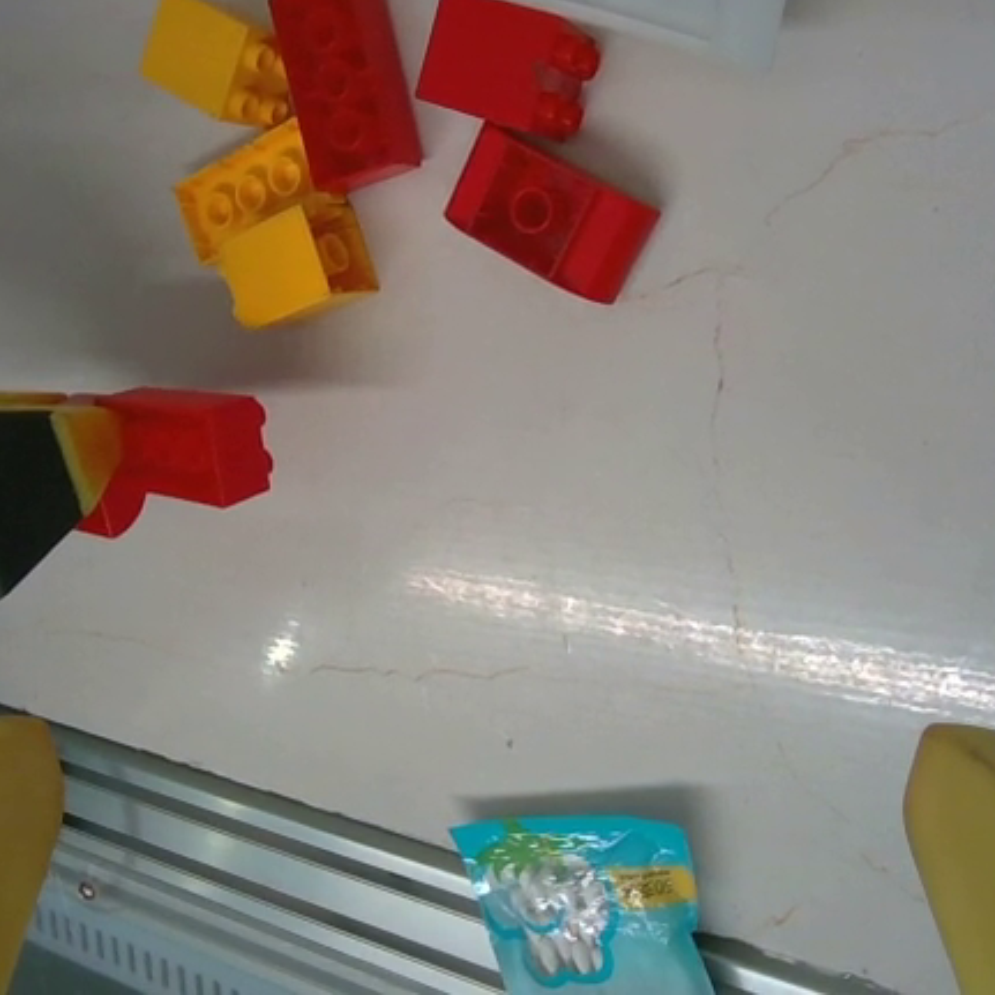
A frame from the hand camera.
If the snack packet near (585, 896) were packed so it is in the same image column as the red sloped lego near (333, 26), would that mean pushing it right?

no

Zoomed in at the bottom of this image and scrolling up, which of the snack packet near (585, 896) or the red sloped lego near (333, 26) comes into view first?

the snack packet

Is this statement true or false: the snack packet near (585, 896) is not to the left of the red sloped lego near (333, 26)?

true

